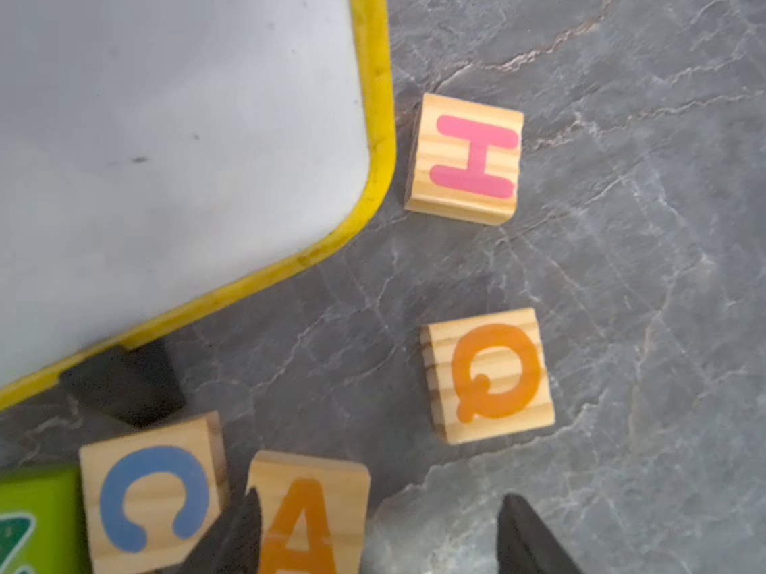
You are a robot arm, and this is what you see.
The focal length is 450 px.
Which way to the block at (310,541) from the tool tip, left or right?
Relative to the gripper, the block at (310,541) is on the left.
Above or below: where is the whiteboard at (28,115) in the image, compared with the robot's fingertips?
In the image, the whiteboard at (28,115) is above the robot's fingertips.
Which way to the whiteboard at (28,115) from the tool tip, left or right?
Relative to the gripper, the whiteboard at (28,115) is on the left.
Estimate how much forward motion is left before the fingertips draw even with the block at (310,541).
In the gripper's forward direction, the gap from the tips to the block at (310,541) measures 0.8 cm.
